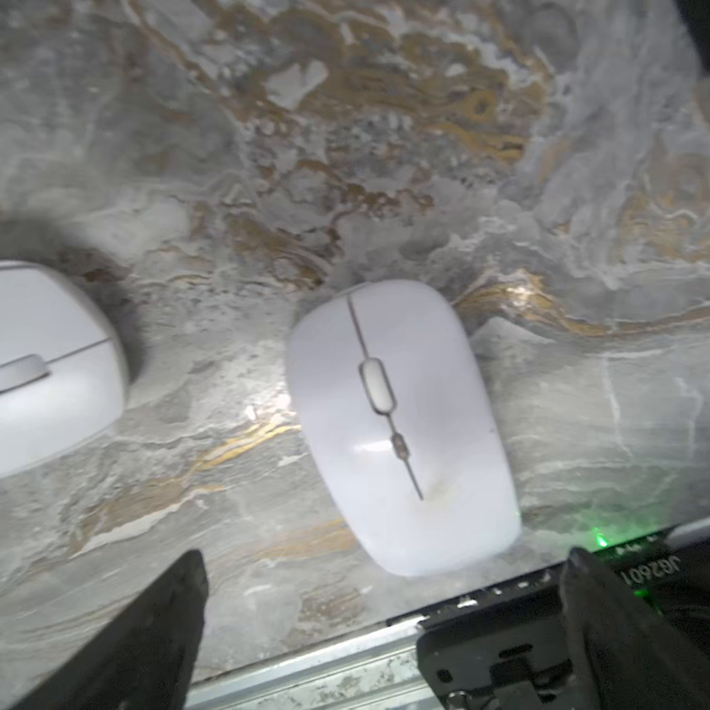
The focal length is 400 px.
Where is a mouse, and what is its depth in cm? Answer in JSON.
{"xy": [388, 393], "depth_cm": 11.0}
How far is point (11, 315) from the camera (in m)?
0.105
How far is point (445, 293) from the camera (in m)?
0.127
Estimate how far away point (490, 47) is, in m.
0.102
